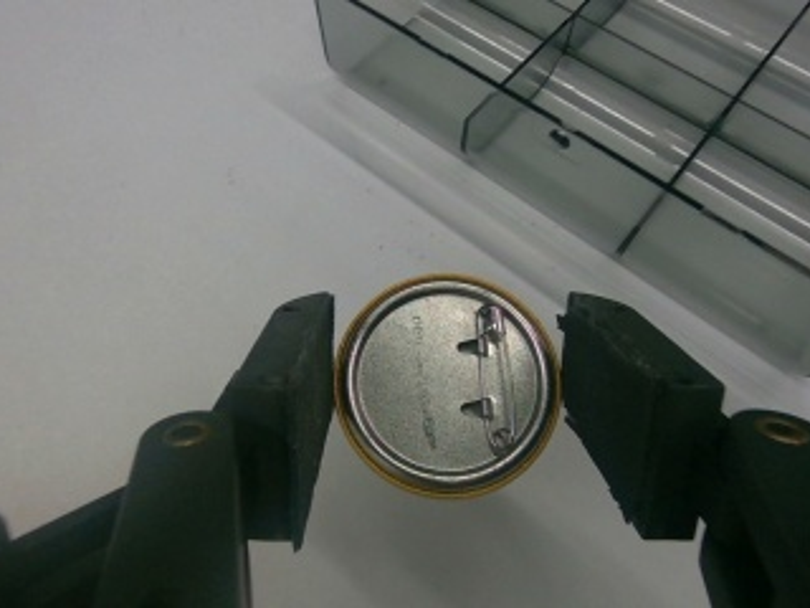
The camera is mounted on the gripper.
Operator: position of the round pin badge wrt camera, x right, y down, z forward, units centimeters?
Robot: 0.8, 1.4, 9.5
